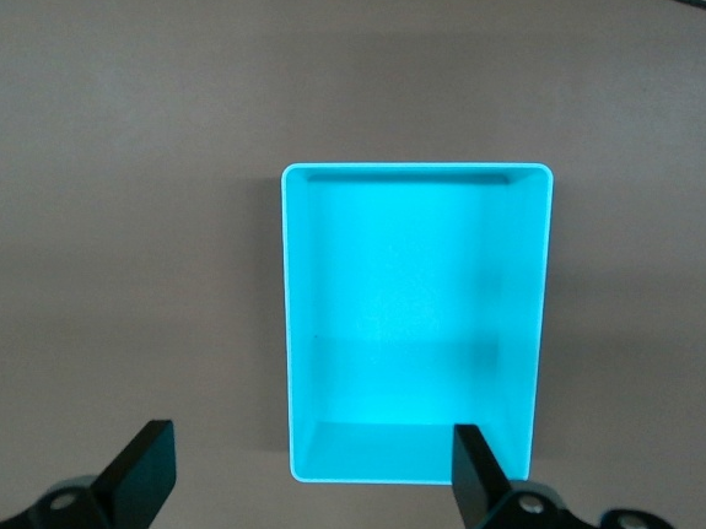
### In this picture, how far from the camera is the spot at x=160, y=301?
about 555 millimeters

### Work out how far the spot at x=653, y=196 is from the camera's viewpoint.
about 511 millimeters

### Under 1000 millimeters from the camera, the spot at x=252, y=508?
yes

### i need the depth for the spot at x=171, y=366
about 571 millimeters

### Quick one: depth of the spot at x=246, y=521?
about 608 millimeters

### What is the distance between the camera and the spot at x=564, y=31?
about 483 millimeters

